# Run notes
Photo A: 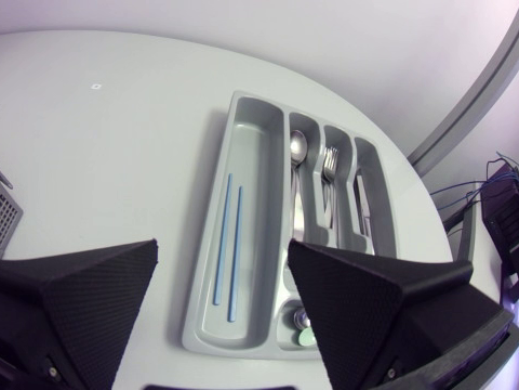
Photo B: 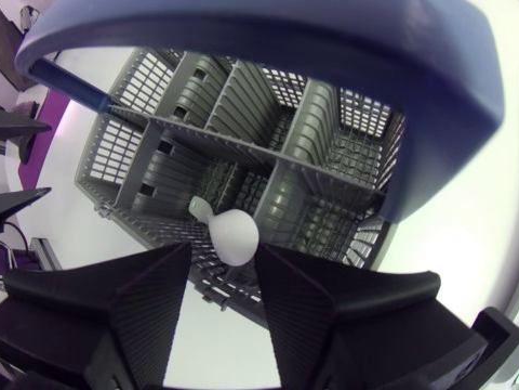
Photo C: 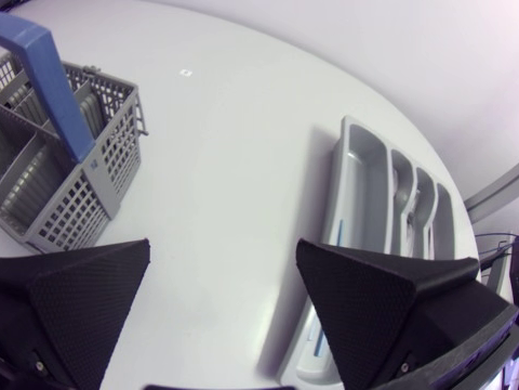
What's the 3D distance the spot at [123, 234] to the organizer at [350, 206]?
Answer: About 11.6 inches.
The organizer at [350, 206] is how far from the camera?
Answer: About 13.4 inches.
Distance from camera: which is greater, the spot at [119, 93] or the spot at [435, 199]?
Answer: The spot at [435, 199].
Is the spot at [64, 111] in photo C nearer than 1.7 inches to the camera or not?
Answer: No.
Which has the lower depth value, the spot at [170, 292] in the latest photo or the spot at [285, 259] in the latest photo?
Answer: The spot at [170, 292] in the latest photo.
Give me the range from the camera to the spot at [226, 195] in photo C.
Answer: About 11.2 inches.
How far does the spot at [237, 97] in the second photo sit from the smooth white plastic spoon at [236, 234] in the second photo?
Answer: About 4.1 inches.
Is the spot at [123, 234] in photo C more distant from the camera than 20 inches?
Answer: No.
